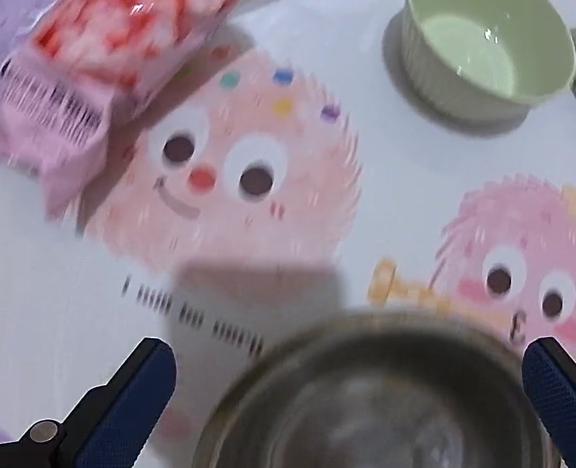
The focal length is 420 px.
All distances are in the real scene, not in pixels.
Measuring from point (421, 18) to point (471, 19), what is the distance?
1.68 inches

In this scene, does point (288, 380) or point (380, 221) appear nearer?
point (288, 380)

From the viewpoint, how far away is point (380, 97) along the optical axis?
0.835 feet

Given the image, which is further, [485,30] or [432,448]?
[485,30]

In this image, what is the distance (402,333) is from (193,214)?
5.16 inches

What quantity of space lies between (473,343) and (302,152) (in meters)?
0.143

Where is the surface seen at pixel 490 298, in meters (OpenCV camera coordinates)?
(0.123, 0.040, 0.234)

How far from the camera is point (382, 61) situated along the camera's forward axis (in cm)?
26.0

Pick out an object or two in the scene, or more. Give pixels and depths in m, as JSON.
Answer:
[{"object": "steel bowl", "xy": [375, 465], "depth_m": 0.213}, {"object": "round table", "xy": [74, 301], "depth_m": 0.222}]

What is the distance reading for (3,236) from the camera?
0.226 meters

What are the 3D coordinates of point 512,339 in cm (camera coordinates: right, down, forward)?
(13.8, 6.7, 23.0)

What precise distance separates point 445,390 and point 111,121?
9.03 inches

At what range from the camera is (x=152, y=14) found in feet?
0.577

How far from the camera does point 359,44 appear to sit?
26.1cm

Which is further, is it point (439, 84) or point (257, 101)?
point (257, 101)

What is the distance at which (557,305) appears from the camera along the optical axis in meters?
0.235

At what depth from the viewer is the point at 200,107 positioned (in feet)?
0.810

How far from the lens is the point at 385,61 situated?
0.260 metres
